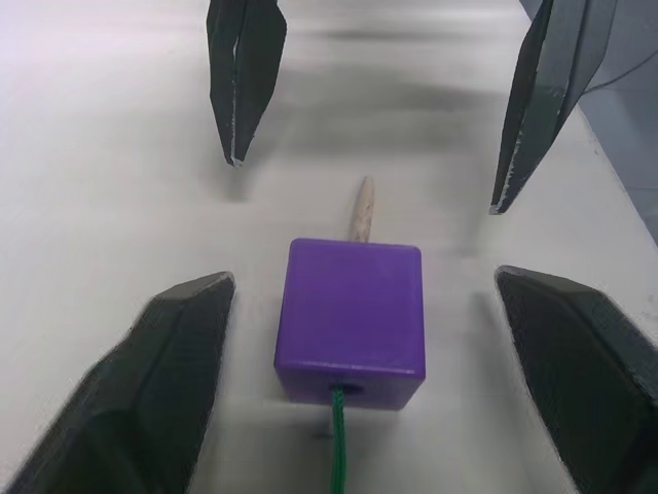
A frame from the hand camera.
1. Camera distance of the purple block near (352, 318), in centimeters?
~8.0 centimeters.
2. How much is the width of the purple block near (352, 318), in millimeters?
~28 millimeters.
